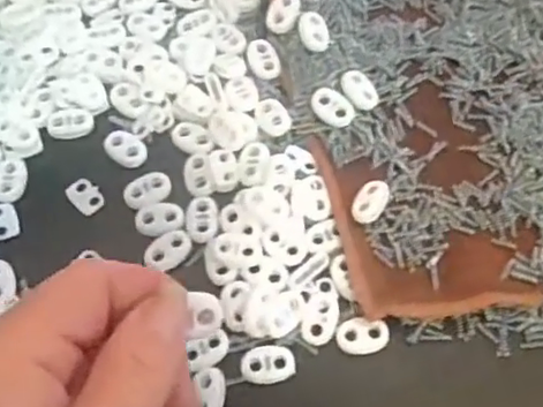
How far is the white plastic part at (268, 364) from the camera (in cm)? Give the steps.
Endpoints: (240, 364), (295, 364)
True size ≈ 2.3 cm
Apparent size = 295 − 240 = 55 px
Focal length ≈ 690 px
Distance = focal length × true size / apparent size = 690 × 2.3 / 55 = 28.9 cm
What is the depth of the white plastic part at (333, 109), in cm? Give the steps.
Endpoints: (313, 92), (351, 122)
True size ≈ 2.3 cm
Apparent size = √((351 − 313)² + (122 − 92)²) = 48 px
Distance = focal length × true size / apparent size = 690 × 2.3 / 48 = 33.1 cm
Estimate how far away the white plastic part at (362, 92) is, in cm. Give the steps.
Endpoints: (345, 72), (374, 107)
True size ≈ 2.3 cm
Apparent size = √((374 − 345)² + (107 − 72)²) = 45 px
Distance = focal length × true size / apparent size = 690 × 2.3 / 45 = 35.3 cm
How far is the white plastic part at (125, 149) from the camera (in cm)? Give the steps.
Endpoints: (103, 149), (147, 149)
True size ≈ 2.1 cm
Apparent size = 147 − 103 = 44 px
Distance = focal length × true size / apparent size = 690 × 2.1 / 44 = 32.9 cm
